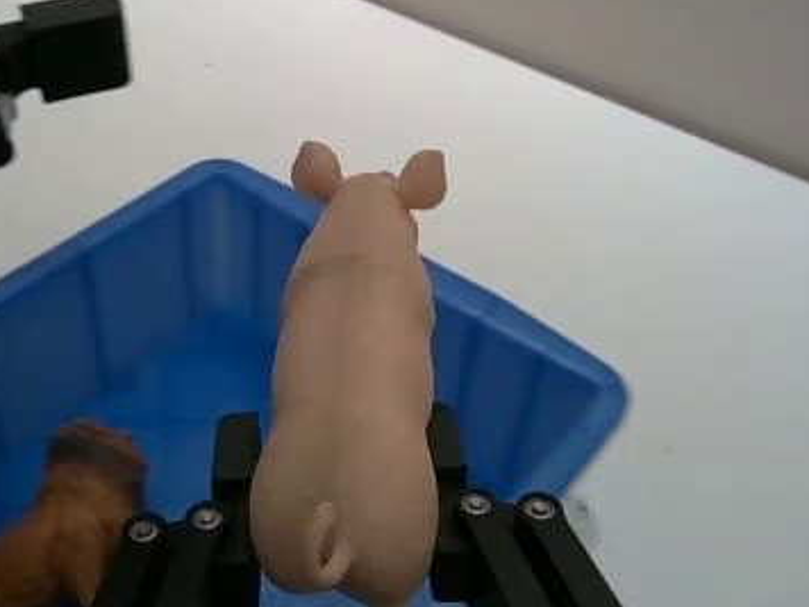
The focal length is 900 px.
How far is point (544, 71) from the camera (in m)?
0.56
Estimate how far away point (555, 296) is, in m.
0.40
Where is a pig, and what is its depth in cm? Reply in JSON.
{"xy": [346, 505], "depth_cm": 13.8}
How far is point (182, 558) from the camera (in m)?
0.14
